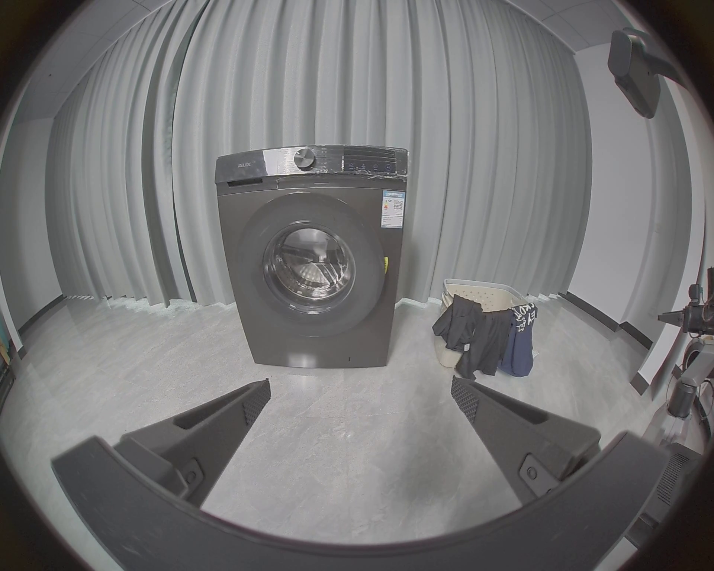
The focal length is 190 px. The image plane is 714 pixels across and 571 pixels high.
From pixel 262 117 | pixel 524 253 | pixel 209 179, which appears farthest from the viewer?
pixel 524 253

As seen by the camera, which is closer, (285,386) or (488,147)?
(285,386)

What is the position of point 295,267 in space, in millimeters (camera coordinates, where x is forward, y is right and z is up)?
(629, -205, 57)

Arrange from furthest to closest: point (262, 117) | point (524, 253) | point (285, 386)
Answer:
point (524, 253) → point (262, 117) → point (285, 386)

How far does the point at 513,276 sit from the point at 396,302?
1031 mm

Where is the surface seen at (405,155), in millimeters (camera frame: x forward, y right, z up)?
(486, 140, 375)

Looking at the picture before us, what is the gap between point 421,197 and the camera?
3.655ft

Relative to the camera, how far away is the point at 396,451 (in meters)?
0.485

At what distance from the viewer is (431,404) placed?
640 mm

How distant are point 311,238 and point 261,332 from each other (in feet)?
1.396

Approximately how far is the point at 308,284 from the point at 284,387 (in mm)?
439

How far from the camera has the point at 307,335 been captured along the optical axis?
67.2 centimetres

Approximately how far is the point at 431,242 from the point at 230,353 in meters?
1.320

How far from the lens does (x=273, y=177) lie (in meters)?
0.486

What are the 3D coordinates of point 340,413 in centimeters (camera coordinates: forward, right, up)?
(61.5, -5.8, -46.2)

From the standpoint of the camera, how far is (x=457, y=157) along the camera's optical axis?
3.249ft

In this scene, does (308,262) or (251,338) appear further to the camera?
(251,338)

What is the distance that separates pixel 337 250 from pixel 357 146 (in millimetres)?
314

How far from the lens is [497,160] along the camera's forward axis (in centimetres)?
97.6

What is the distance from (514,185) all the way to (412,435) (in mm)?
1594

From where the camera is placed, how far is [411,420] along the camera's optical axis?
58.4cm

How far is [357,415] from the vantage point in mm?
612

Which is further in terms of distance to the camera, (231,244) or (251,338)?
(251,338)
